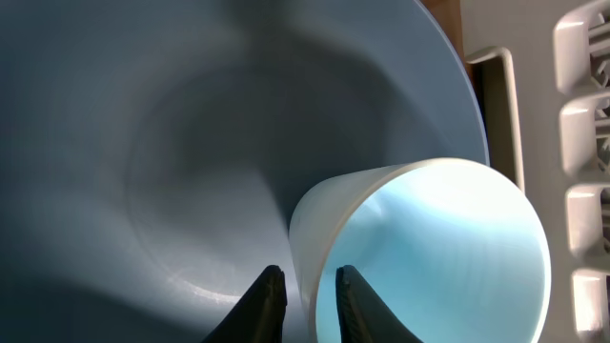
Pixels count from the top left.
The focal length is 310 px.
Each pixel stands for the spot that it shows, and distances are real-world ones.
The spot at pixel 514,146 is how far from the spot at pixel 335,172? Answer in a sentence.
The actual distance between the spot at pixel 335,172 and the spot at pixel 514,146 is close to 9.9 cm.

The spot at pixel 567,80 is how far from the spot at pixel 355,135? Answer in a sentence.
The actual distance between the spot at pixel 355,135 and the spot at pixel 567,80 is close to 10.3 cm.

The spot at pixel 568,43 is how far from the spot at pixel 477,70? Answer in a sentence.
The actual distance between the spot at pixel 477,70 and the spot at pixel 568,43 is close to 4.5 cm.

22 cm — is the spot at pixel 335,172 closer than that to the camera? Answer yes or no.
yes

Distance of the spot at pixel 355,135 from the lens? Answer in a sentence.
The distance between the lens and the spot at pixel 355,135 is 17.0 cm.

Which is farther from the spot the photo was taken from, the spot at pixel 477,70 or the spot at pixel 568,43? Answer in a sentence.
Of the spot at pixel 477,70 and the spot at pixel 568,43, the one with the larger depth is the spot at pixel 477,70.

